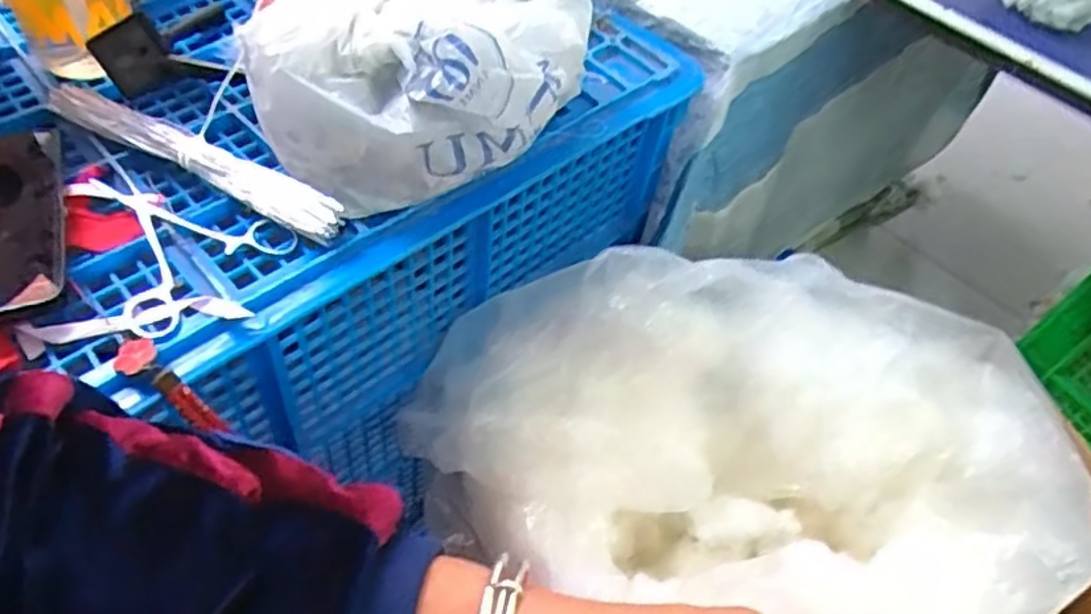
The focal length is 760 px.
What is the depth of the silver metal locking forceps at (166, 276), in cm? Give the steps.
Edges: (81, 172), (290, 253)
Actual size: about 14.4 cm
Apparent size = sqrt((290 - 81)^2 + (253 - 172)^2) = 224 px
Depth = focal length * actual size / apparent size = 760 * 14.4 / 224 = 48.9 cm
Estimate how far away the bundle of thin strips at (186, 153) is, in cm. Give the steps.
Edges: (50, 86), (338, 226)
Actual size: about 21.6 cm
Apparent size = sqrt((338 - 50)^2 + (226 - 86)^2) = 320 px
Depth = focal length * actual size / apparent size = 760 * 21.6 / 320 = 51.3 cm
